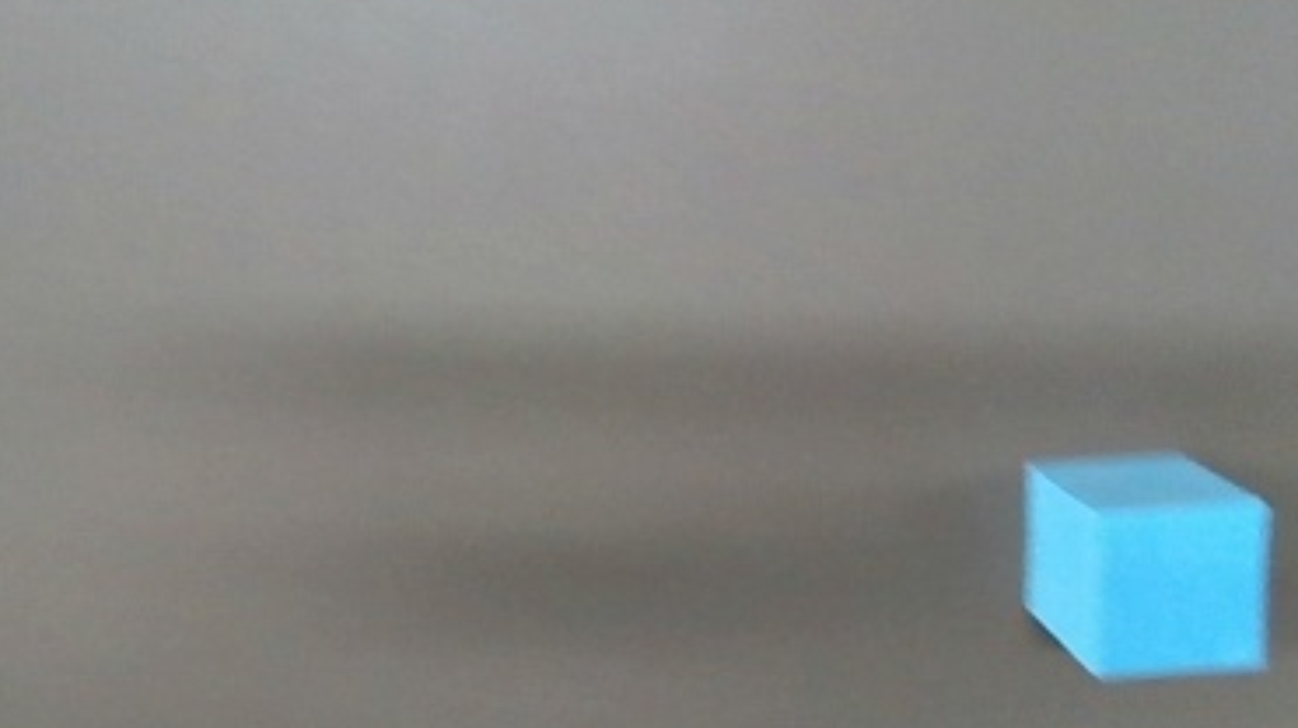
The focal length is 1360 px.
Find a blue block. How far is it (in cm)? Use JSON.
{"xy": [1145, 568], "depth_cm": 45.4}
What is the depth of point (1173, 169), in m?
0.488
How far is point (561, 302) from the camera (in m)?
0.501
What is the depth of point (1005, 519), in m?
0.517
